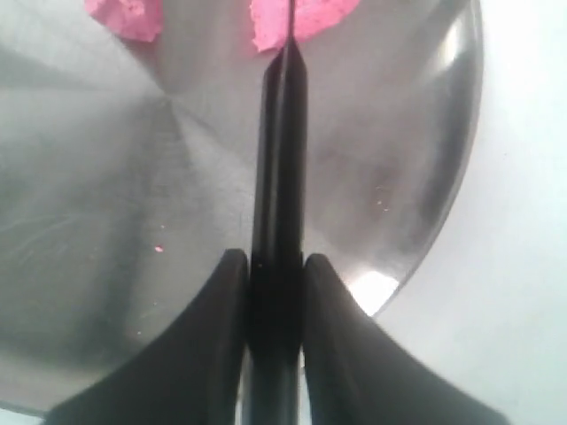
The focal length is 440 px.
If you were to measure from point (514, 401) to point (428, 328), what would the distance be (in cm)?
6.5

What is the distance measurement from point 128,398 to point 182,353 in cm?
1.3

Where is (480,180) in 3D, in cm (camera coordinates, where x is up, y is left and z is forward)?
(0.6, -9.6, 21.2)

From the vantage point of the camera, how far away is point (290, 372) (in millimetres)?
110

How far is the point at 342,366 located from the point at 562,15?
0.208m

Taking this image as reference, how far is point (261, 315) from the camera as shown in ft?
0.367

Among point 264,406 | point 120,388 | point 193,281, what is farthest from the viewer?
point 193,281

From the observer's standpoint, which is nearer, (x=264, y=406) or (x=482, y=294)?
(x=264, y=406)

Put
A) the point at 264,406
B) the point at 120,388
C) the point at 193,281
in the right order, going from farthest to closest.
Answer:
1. the point at 193,281
2. the point at 264,406
3. the point at 120,388

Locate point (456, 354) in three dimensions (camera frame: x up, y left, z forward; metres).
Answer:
(-0.080, -0.086, 0.217)

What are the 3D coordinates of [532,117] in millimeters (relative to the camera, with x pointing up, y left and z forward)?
(36, -119, 210)

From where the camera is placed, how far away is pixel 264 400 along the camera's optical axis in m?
0.108

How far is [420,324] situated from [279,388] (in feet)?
0.405

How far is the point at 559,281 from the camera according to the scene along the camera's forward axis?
222mm

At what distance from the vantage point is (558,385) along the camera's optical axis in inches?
9.02

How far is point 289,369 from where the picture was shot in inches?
4.31

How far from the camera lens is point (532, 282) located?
22.0 cm

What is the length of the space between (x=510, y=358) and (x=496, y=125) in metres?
0.117

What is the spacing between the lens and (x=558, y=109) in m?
0.210

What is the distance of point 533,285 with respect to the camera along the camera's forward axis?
8.68 inches

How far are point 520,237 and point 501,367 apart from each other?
6.7 cm

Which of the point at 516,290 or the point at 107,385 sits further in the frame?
the point at 516,290

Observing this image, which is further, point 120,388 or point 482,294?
point 482,294
